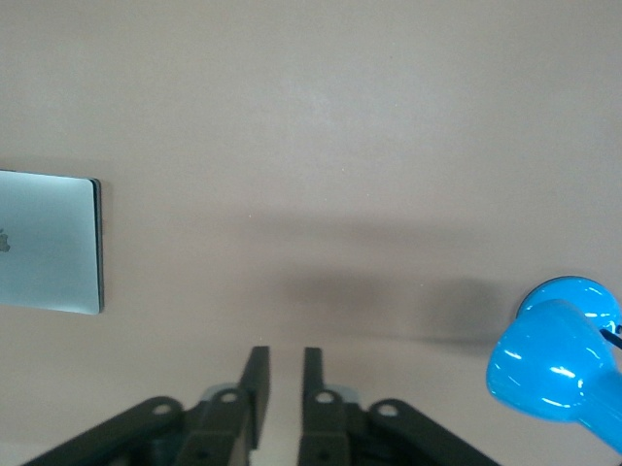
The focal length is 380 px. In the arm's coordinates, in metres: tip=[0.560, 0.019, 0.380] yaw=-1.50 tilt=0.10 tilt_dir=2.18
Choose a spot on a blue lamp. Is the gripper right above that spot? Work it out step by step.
Blue lamp: pixel (551, 366)
Going straight down, the gripper lands at: (325, 231)
Error right in the picture ≈ 0.193 m
Error up in the picture ≈ -0.074 m
Picture right, in the arm's axes = (cos(yaw), sin(yaw)) = (cos(-1.50), sin(-1.50)) = (0.071, -0.997)
Picture up, in the arm's axes = (-sin(yaw), cos(yaw)) = (0.997, 0.071)
Move = error right · picture right + error up · picture up = 0.193 · (0.071, -0.997) + (-0.074) · (0.997, 0.071) = (-0.060, -0.198) m
Target = tip + move = (0.560, 0.019) + (-0.060, -0.198) = (0.500, -0.179) m
Length of the move = √((-0.060)² + (-0.198)²) = 0.207 m
Lined up (within 0.02 m)? 0.207 ≥ 0.02, so no
